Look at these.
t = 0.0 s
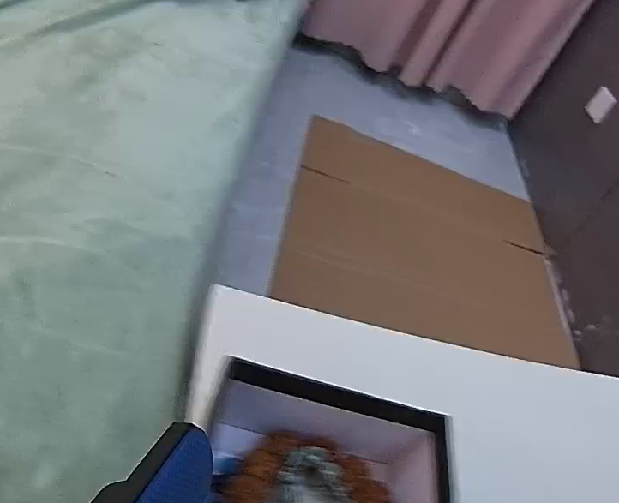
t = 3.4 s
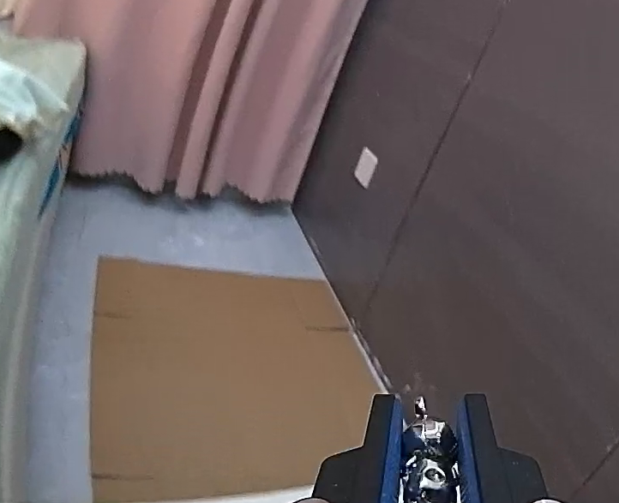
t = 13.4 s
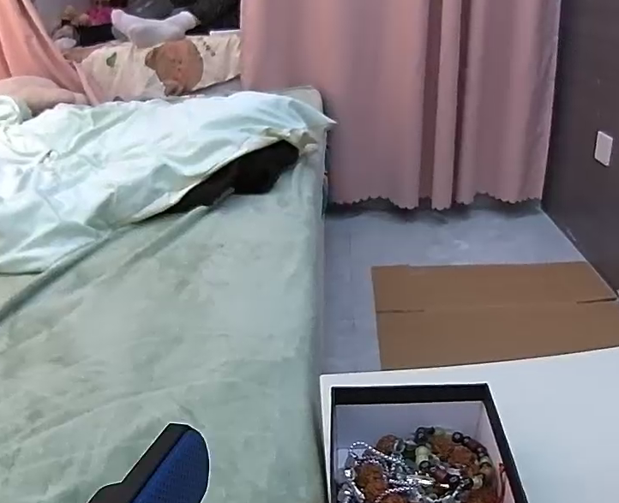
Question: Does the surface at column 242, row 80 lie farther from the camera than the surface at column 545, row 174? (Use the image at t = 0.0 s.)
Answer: No.

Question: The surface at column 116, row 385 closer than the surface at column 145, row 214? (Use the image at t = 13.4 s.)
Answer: Yes.

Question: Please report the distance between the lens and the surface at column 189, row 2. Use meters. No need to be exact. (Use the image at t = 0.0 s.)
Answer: About 0.58 m.

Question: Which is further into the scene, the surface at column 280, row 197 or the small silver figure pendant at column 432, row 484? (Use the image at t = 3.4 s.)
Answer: The surface at column 280, row 197.

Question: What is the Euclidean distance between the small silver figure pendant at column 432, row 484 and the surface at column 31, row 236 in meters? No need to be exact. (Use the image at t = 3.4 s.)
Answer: About 0.82 m.

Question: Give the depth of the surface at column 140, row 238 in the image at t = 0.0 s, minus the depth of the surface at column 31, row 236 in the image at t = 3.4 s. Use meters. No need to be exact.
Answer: -0.45 m.

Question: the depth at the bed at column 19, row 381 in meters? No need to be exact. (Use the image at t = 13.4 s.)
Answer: About 0.44 m.

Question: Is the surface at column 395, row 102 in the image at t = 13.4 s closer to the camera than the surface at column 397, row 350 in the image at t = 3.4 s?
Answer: No.

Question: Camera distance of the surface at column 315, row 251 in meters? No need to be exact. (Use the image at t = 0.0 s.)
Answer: About 1.02 m.

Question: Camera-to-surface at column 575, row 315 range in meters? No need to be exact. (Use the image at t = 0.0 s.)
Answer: About 1.10 m.

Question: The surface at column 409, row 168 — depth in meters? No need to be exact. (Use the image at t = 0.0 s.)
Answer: About 1.34 m.

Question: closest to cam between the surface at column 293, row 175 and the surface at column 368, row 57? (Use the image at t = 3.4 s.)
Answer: The surface at column 368, row 57.

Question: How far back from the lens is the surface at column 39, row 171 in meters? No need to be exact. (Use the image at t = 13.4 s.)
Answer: About 0.88 m.

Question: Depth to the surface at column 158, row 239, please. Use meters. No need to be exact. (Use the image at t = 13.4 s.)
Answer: About 0.69 m.

